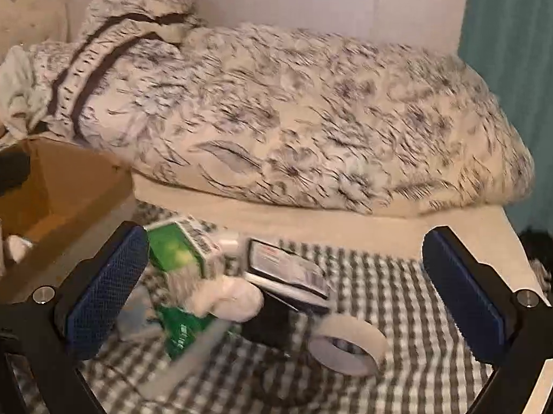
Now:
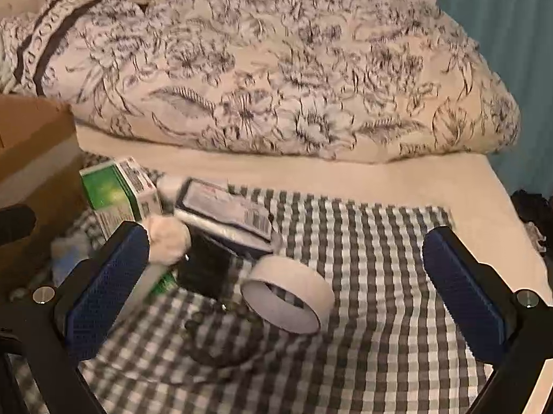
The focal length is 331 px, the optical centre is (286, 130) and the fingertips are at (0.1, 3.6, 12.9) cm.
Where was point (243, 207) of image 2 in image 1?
[301, 267]
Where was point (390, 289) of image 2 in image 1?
[427, 335]
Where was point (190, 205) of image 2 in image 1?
[258, 268]
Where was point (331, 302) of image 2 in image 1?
[383, 350]
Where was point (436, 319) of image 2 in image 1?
[463, 359]
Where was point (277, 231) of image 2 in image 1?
[331, 288]
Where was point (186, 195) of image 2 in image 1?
[251, 257]
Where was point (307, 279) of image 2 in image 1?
[366, 333]
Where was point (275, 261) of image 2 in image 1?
[338, 319]
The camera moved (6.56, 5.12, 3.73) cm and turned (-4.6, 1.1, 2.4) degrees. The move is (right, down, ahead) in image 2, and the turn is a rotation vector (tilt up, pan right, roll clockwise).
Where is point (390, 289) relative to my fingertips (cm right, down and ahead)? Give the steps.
Match in image 1: (427, 335)
Lens distortion: too large to triangulate
Depth by eye ≈ 30.4 cm
Right of the camera ≈ 10.8 cm
Down from the camera ≈ 16.6 cm
Offset = (right, down, depth) − fingertips = (10.8, 16.6, 30.4) − (0.1, 3.6, 12.9) = (10.7, 13.0, 17.5) cm
Would the fingertips close on that exact spot? no
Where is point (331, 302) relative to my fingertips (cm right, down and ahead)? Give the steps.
Match in image 1: (383, 350)
Lens distortion: too large to triangulate
Depth by eye ≈ 25.4 cm
Right of the camera ≈ 3.8 cm
Down from the camera ≈ 14.8 cm
Offset = (right, down, depth) − fingertips = (3.8, 14.8, 25.4) − (0.1, 3.6, 12.9) = (3.7, 11.2, 12.5) cm
Would the fingertips close on that exact spot? no
